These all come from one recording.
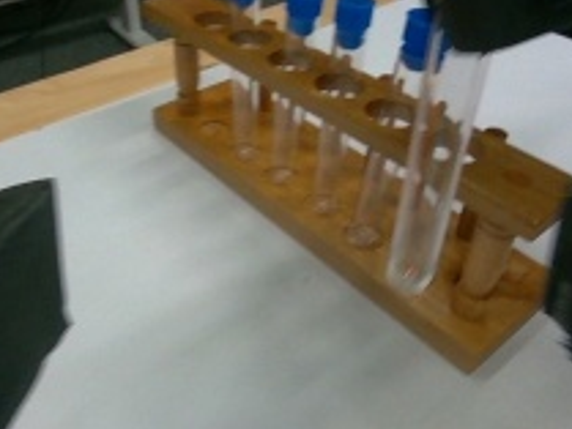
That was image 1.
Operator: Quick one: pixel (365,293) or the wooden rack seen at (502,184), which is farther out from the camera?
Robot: Pixel (365,293) is the more distant one.
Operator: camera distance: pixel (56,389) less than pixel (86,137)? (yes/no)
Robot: Yes.
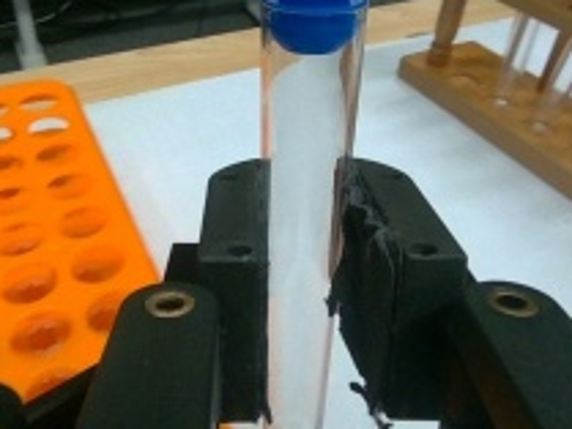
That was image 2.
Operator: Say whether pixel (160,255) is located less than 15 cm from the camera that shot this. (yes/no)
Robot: No.
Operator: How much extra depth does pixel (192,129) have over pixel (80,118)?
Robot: My estimate is 8.5 cm.
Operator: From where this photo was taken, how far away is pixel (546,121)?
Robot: 35.3 cm from the camera.
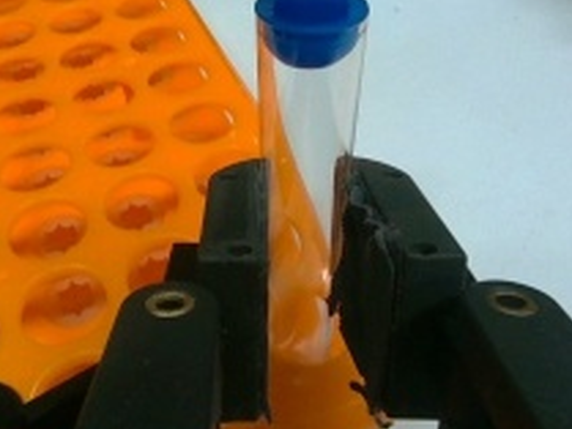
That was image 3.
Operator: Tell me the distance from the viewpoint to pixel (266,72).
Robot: Maybe 7.0 cm.
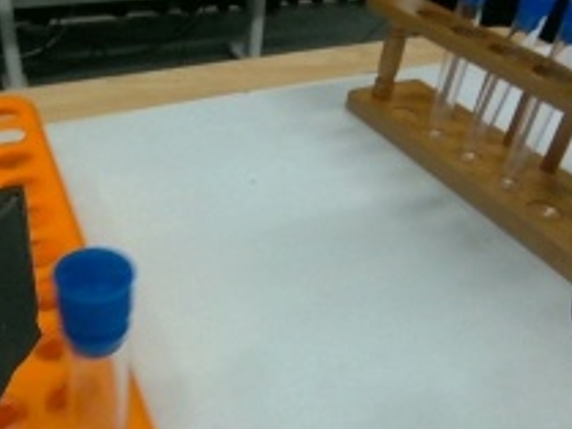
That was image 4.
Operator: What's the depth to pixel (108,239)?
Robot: The camera is 29.9 cm from pixel (108,239).
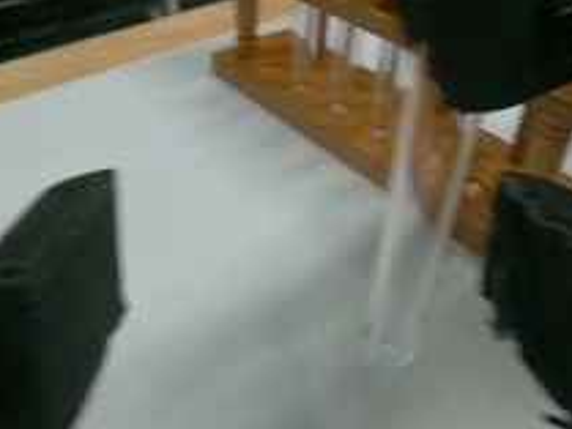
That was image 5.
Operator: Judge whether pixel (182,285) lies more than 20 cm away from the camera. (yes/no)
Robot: Yes.
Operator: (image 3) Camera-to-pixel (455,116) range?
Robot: It's roughly 24.0 cm from the lens.
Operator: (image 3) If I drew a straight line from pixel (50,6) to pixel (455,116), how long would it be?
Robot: That's roughly 15.8 cm.
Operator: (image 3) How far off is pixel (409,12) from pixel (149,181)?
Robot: roughly 19.6 cm
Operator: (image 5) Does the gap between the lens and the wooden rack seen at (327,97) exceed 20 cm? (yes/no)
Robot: Yes.
